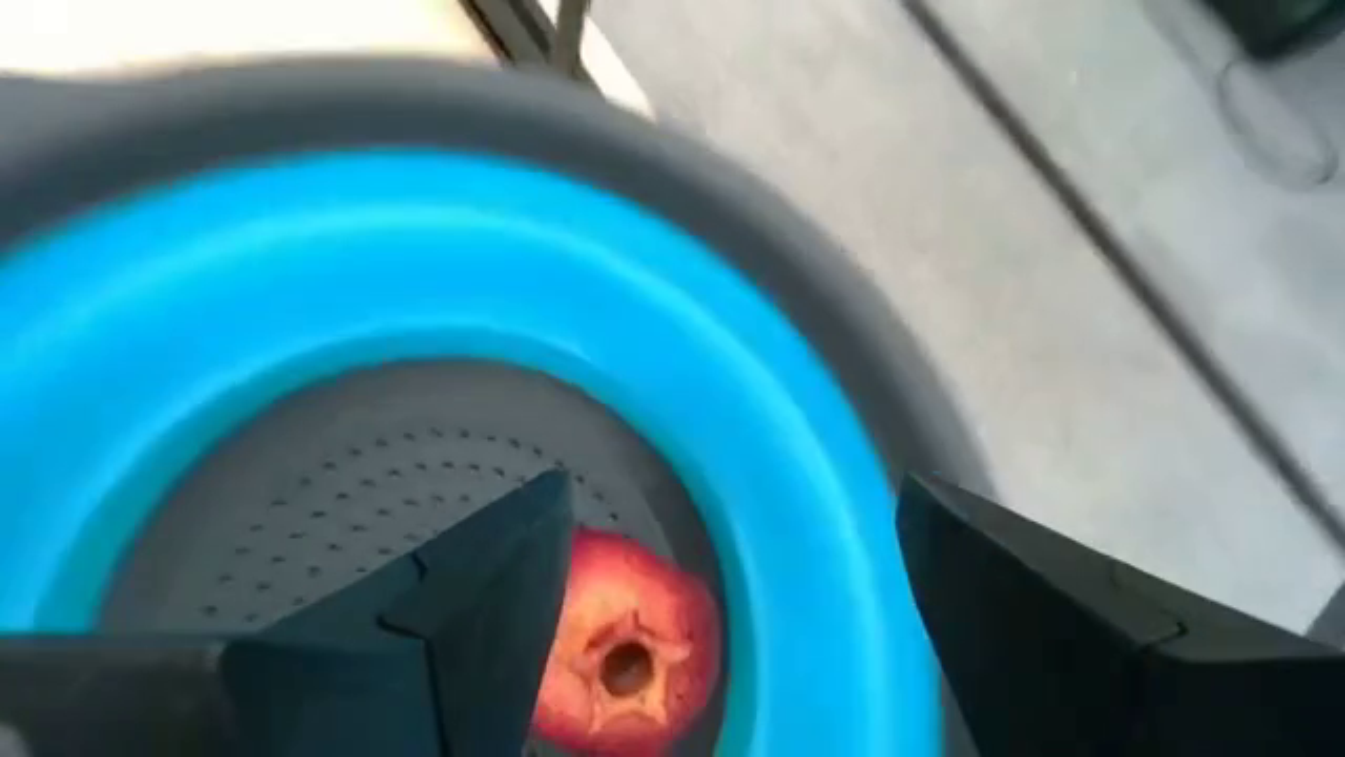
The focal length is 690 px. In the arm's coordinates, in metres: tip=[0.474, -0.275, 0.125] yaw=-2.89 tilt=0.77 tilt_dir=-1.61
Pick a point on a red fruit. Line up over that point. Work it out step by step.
Red fruit: pixel (621, 644)
Going straight down, the gripper lands at: (646, 551)
Gap right in the picture ≈ -0.007 m
Gap up in the picture ≈ -0.022 m
Picture right, in the arm's axes = (cos(yaw), sin(yaw)) = (cos(-2.89), sin(-2.89)) = (-0.969, -0.249)
Picture up, in the arm's axes = (-sin(yaw), cos(yaw)) = (0.249, -0.969)
Move = gap right · picture right + gap up · picture up = -0.007 · (-0.969, -0.249) + (-0.022) · (0.249, -0.969) = (0.001, 0.023) m
New position = tip + move = (0.474, -0.275) + (0.001, 0.023) = (0.475, -0.252) m
Distance to move = √(0.001² + 0.023²) = 0.023 m
Lined up before the move (within 0.02 m)? 0.023 ≥ 0.02, so no
